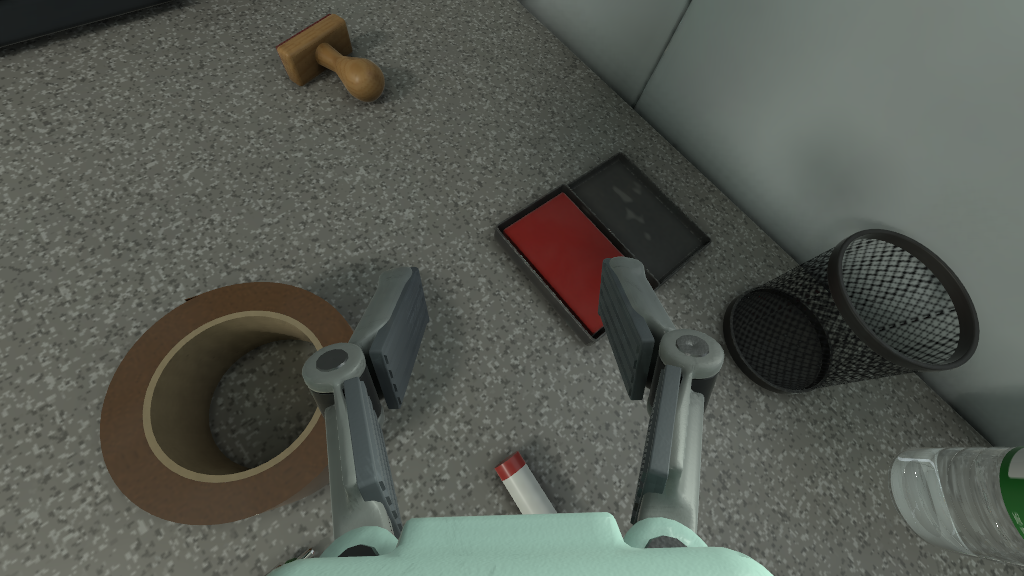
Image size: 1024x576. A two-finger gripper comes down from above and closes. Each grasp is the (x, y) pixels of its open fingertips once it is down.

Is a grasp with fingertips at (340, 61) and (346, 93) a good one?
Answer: No

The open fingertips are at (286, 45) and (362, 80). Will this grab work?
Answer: No

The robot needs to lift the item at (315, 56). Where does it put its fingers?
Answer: [[293, 86], [353, 40]]

